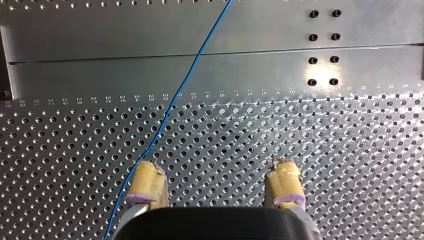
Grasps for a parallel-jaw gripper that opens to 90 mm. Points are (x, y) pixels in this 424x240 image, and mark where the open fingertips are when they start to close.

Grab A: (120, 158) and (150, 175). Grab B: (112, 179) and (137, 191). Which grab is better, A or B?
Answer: B

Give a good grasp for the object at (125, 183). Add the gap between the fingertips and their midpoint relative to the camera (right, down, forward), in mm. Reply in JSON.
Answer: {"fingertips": [[113, 188], [130, 194]], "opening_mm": 27, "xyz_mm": [-135, 93, 448]}

